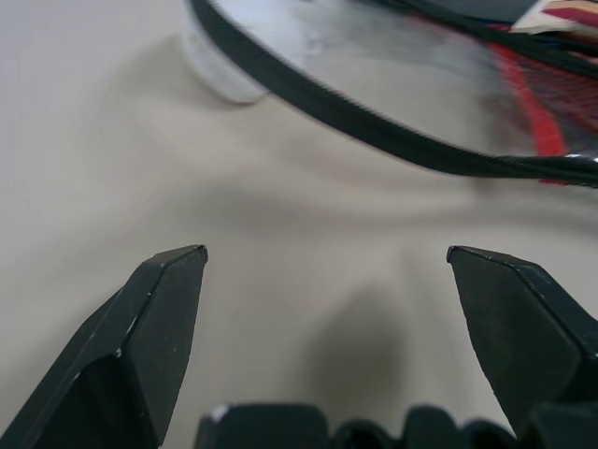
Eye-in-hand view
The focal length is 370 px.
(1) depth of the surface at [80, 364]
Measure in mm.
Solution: Around 57 millimetres.
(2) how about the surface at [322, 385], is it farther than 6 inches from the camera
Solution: No.
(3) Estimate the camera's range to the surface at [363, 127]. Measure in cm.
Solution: Around 10.3 centimetres.
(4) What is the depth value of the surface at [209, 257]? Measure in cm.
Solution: Around 10.5 centimetres.
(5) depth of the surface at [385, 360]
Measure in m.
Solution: Around 0.099 metres.
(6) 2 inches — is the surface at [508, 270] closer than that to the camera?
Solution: No.
